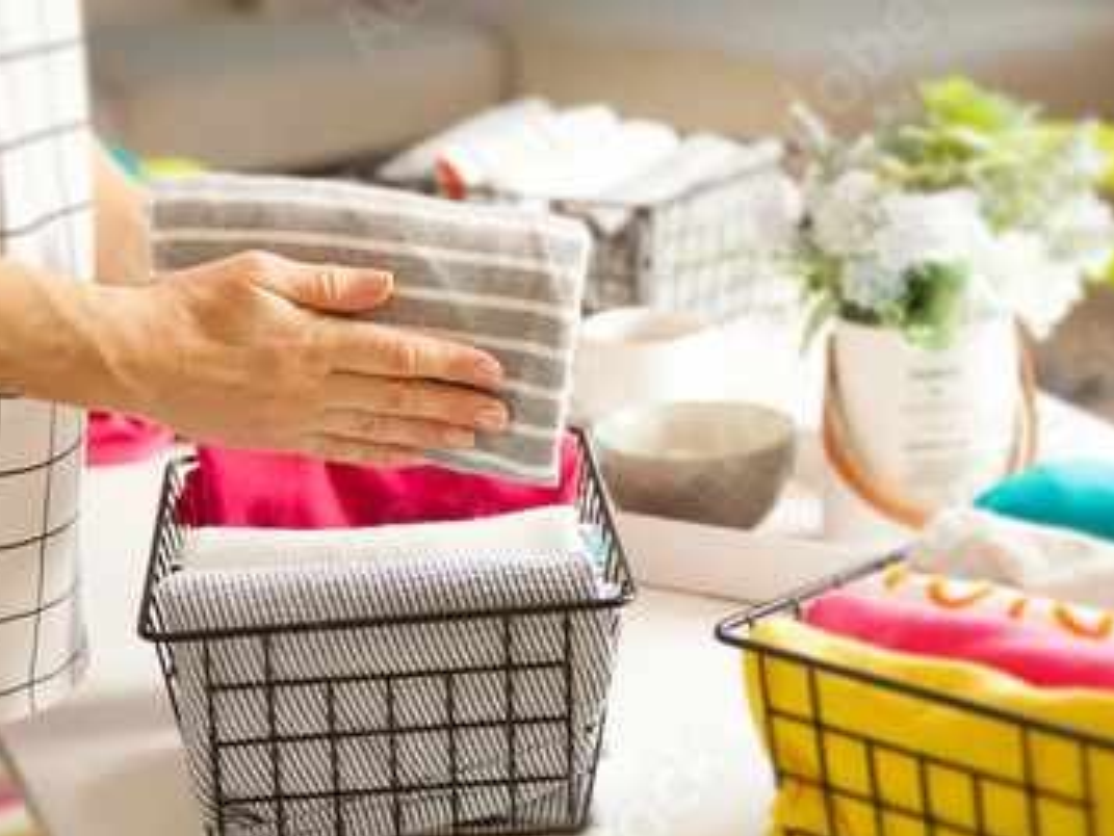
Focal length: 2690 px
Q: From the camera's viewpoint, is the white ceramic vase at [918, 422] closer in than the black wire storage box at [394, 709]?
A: no
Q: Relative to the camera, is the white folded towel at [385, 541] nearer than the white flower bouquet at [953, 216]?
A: yes
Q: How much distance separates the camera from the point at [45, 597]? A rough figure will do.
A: 136cm
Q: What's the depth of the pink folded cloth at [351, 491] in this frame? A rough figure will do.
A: 142cm
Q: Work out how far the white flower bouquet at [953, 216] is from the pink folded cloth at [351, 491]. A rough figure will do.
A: 39cm
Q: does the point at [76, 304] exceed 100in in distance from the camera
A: no
